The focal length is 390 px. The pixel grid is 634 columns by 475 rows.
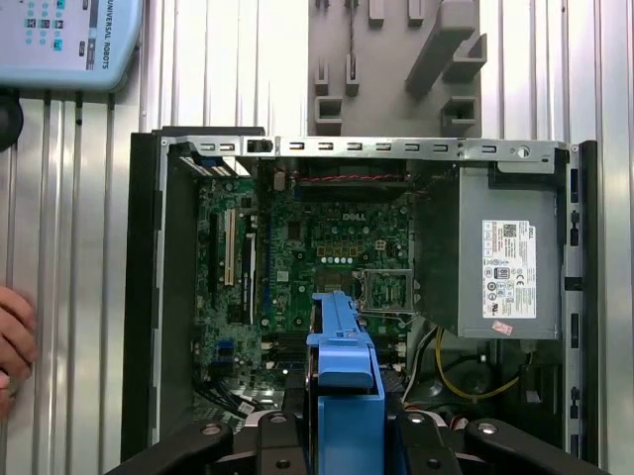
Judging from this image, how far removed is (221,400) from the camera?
396mm

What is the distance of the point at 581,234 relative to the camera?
300 millimetres

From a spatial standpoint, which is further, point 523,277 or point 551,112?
point 551,112

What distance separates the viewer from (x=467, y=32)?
1.095ft

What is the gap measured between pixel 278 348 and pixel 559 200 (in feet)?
1.013

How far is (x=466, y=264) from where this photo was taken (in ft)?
1.019

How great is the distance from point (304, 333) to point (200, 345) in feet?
0.390

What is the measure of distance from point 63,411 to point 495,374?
20.25 inches

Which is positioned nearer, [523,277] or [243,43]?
[523,277]

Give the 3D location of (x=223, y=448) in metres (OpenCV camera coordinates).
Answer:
(-0.024, 0.055, 0.103)

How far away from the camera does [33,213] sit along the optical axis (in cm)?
47.8

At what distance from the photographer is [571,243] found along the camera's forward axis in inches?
11.83

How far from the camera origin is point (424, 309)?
0.407 m

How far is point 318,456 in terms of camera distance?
12.3 centimetres

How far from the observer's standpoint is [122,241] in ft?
1.561

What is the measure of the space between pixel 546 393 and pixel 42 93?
62.9 cm

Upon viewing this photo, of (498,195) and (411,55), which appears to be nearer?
(498,195)

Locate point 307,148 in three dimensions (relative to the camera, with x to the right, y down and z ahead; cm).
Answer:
(-0.5, -7.1, 30.0)

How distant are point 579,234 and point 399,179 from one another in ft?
0.471

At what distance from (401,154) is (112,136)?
0.372 metres

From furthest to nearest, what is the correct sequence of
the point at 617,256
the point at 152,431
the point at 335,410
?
the point at 617,256
the point at 152,431
the point at 335,410

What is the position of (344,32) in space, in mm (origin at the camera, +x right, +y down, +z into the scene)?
(36, -255, 474)

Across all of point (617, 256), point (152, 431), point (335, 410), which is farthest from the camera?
point (617, 256)
